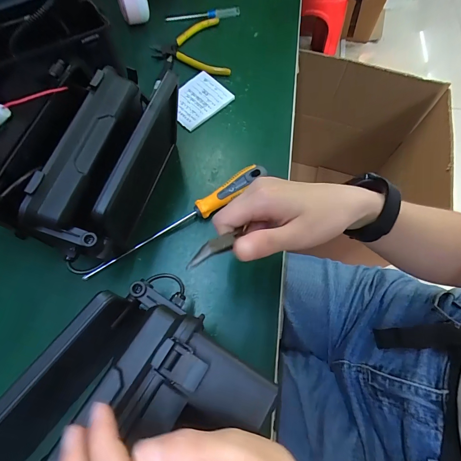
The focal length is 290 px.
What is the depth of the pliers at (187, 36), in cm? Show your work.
Opposite edges: (152, 47), (230, 73)
True size across the line of sight ≈ 13.1 cm
Size in pixels = √((230 − 152)² + (73 − 47)²) = 82 px
Depth = focal length × true size / size in pixels = 290 × 13.1 / 82 = 46.3 cm
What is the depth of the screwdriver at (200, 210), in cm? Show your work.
Opposite edges: (84, 280), (257, 165)
True size across the line of sight ≈ 24.0 cm
Size in pixels = √((257 − 84)² + (280 − 165)²) = 208 px
Depth = focal length × true size / size in pixels = 290 × 24.0 / 208 = 33.5 cm
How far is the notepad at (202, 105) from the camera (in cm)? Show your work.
Opposite edges: (178, 123), (225, 87)
True size across the line of sight ≈ 8.5 cm
Size in pixels = √((225 − 178)² + (123 − 87)²) = 59 px
Depth = focal length × true size / size in pixels = 290 × 8.5 / 59 = 41.8 cm
